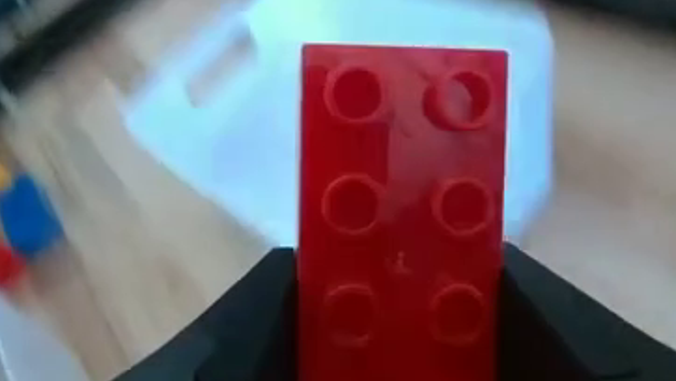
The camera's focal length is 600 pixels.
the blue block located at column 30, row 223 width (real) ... 3.5 cm
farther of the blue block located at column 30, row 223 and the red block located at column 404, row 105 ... the blue block
